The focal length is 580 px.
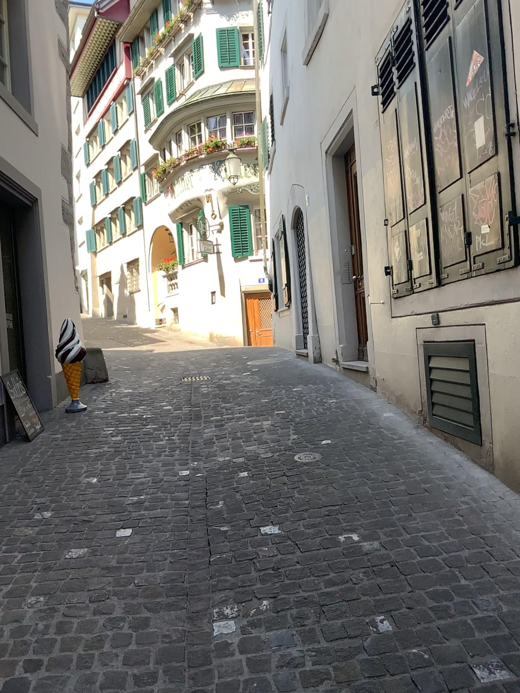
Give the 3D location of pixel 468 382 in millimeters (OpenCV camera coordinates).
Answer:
(1296, 233, 3617)

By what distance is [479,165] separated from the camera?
10.2 ft

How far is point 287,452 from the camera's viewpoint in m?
4.11

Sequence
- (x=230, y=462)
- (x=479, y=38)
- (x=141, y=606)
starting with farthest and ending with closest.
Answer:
(x=230, y=462), (x=479, y=38), (x=141, y=606)

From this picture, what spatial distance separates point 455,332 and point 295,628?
225 centimetres

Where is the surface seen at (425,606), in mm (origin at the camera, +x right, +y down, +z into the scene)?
(619, 988, 2184)

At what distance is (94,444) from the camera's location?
4.57 metres

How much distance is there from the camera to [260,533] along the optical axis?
9.51 ft

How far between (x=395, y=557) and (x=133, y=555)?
1.23 m

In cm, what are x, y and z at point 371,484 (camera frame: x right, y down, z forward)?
(64, 82, 338)

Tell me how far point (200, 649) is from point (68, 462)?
2.40m

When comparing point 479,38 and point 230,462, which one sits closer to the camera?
point 479,38

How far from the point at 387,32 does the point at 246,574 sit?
4074mm

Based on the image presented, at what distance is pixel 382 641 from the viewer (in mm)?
2014

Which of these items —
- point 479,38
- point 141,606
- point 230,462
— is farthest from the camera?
point 230,462

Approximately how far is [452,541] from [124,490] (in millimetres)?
1979

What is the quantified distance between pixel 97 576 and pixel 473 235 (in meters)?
2.64

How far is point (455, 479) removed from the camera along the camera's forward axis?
3.33m

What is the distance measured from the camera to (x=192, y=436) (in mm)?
4672

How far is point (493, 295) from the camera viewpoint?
10.4 ft

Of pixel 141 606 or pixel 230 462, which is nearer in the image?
pixel 141 606

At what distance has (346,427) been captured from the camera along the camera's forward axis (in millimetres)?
4578
